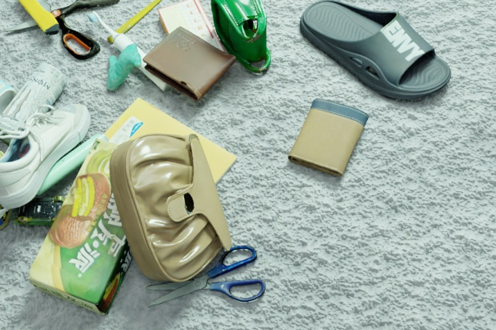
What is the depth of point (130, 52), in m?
1.096
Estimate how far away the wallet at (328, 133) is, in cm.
97.4
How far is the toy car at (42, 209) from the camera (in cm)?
97.1
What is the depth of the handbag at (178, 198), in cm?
86.8
